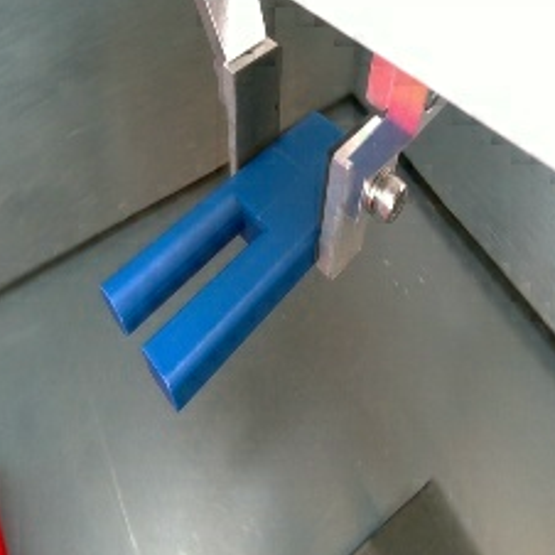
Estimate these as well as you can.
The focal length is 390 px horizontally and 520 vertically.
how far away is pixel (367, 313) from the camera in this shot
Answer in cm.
approximately 24.7 cm
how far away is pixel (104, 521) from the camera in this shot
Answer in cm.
approximately 19.3 cm
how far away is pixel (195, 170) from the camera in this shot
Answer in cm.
approximately 27.8 cm
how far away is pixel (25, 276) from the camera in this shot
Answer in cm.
approximately 24.6 cm
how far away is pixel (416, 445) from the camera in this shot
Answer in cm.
approximately 21.4 cm
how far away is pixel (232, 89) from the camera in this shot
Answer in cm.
approximately 14.1 cm
